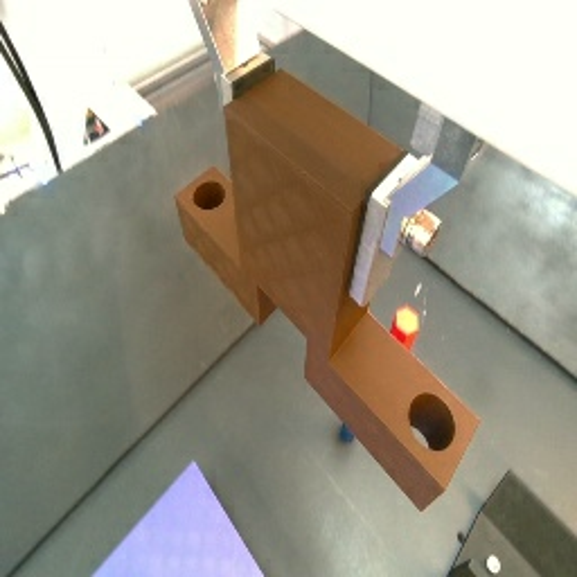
Query: Taking point column 429, row 28 as the reference, how far behind it is point column 258, row 55 in depth? Reply in plain English.
Result: Estimated 8.5 cm.
Query: Taking point column 57, row 413 as the reference, how far behind it is point column 501, row 253 in depth? Reply in plain English.
Result: Estimated 10.6 cm.
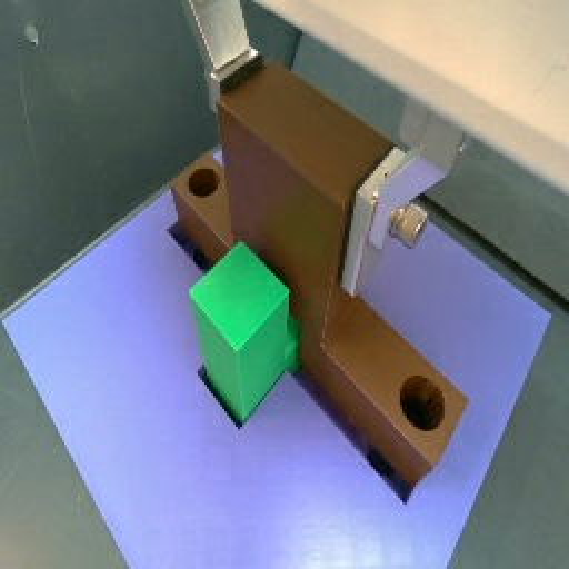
Query: Taking point column 190, row 274 as the reference, how far behind it is point column 67, row 265 in depth? Reply in plain English.
Result: Estimated 6.6 cm.
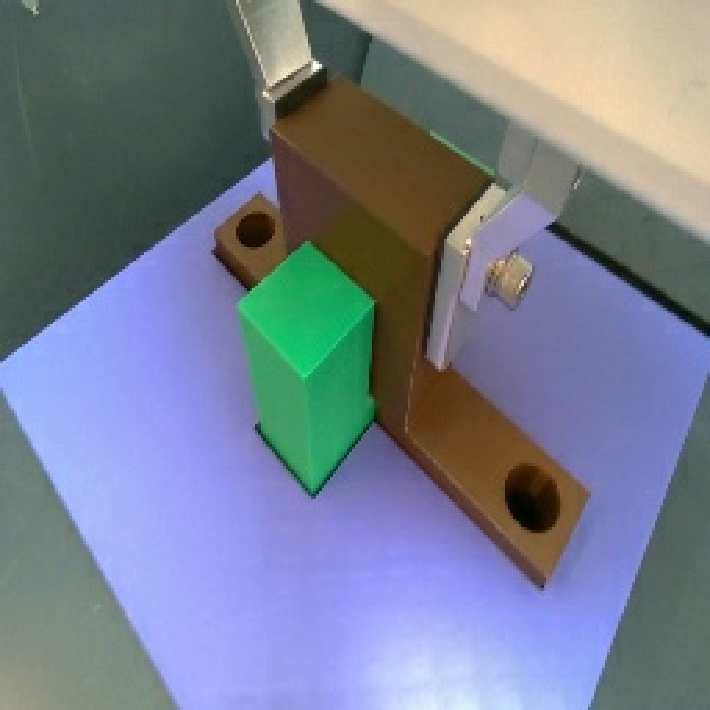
Query: Taking point column 594, row 409 as the reference, how far behind it is point column 411, row 106 in depth? Reply in plain English.
Result: Estimated 17.7 cm.
